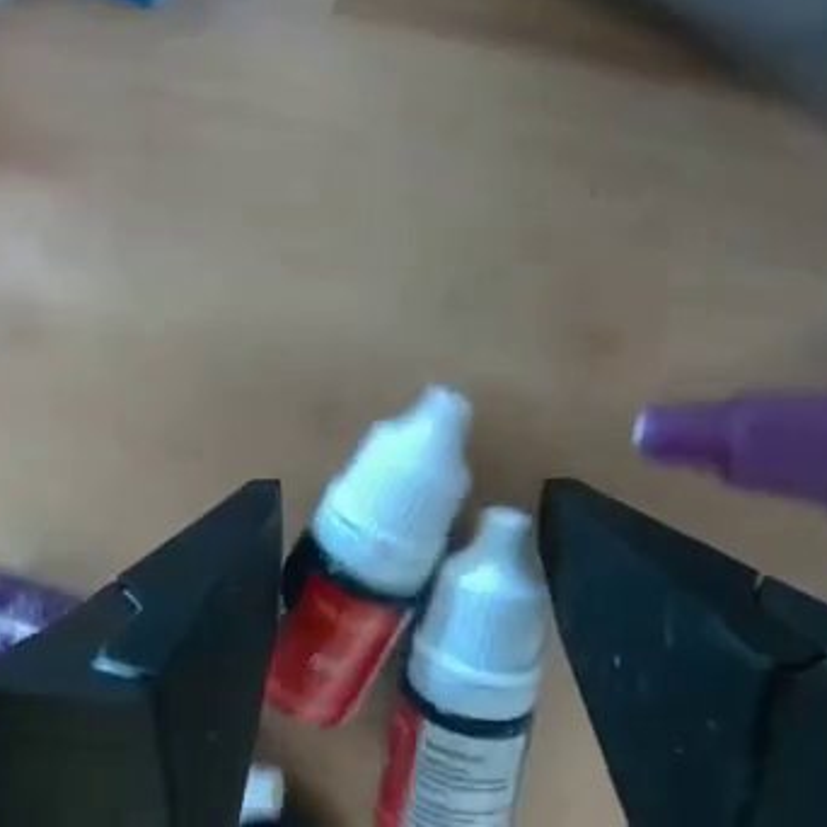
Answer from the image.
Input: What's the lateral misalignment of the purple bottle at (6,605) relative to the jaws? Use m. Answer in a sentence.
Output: The off-center distance of the purple bottle at (6,605) from the gripper centerline is 0.064 meters left.
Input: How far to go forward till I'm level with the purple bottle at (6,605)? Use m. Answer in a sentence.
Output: The approach-axis offset between the TCP and the purple bottle at (6,605) is 0.005 meters.
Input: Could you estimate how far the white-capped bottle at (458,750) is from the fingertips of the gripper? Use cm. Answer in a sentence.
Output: The white-capped bottle at (458,750) lies roughly 3.0 centimeters from the fingertips.
